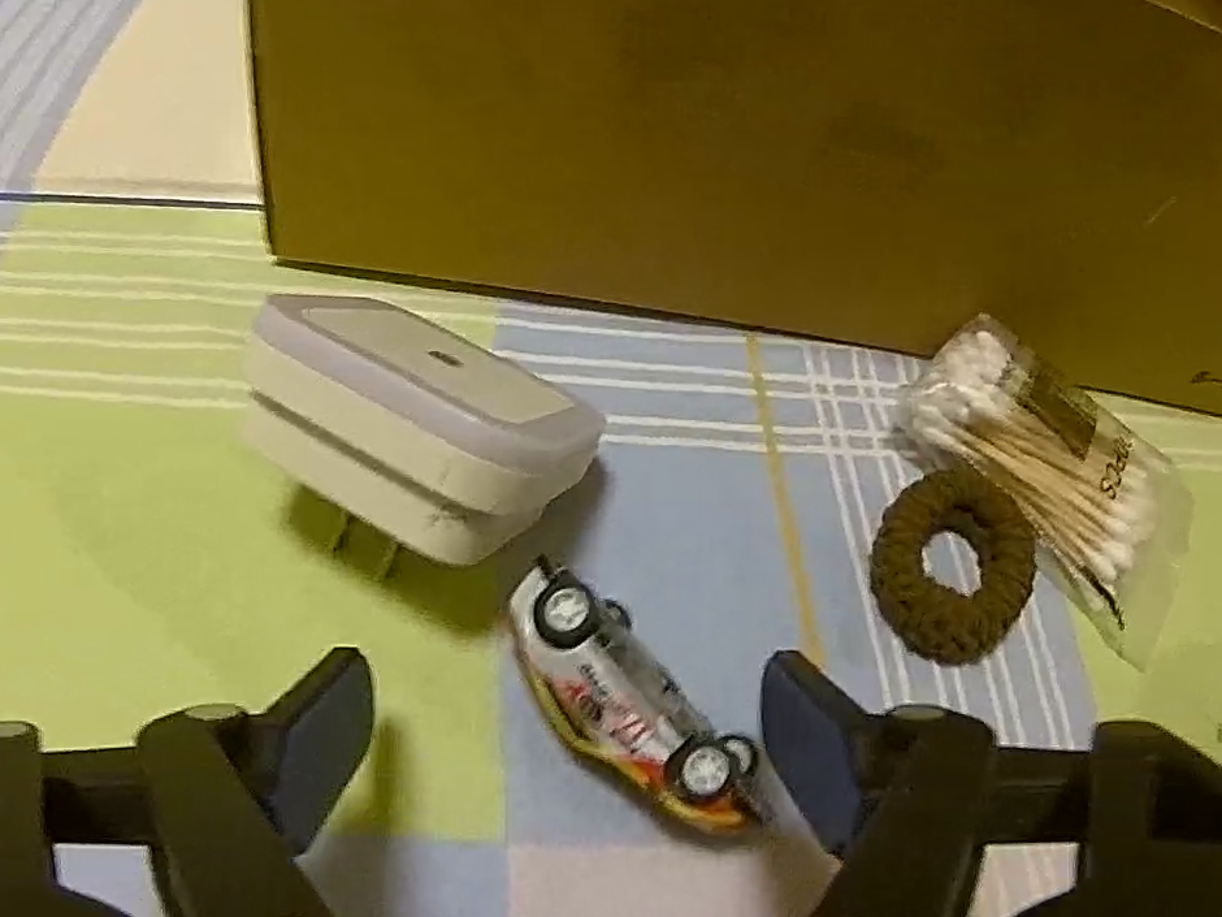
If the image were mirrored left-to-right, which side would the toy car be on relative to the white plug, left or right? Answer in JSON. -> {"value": "left"}
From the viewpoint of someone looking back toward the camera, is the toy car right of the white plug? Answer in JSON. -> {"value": "no"}
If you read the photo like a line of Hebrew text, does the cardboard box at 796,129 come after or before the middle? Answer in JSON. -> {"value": "before"}
